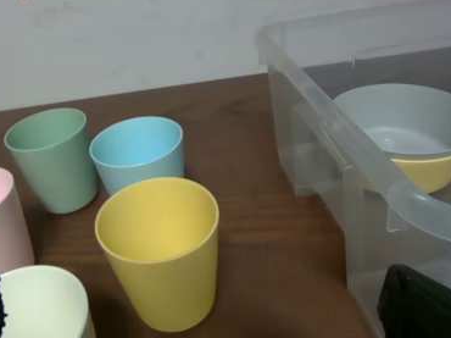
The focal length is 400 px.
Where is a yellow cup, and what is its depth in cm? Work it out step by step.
Position in the image: (157, 220)
Edge pixels: (137, 183), (206, 315)
Size in pixels = sqrt((206 - 137)^2 + (315 - 183)^2) = 149 px
Actual size ≈ 10.0 cm
Distance = focal length * actual size / size in pixels = 400 * 10.0 / 149 = 26.8 cm
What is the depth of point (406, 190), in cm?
15.8
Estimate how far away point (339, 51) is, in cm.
36.7
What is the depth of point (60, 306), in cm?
21.9
